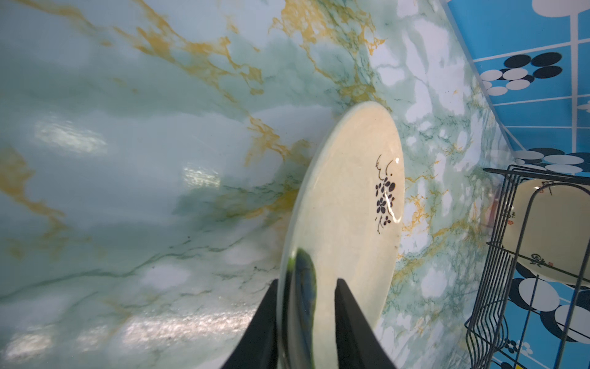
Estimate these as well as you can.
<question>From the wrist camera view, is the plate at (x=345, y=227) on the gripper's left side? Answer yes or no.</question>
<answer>No.</answer>
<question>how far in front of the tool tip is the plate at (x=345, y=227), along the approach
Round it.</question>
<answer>5 centimetres from the fingertips.</answer>
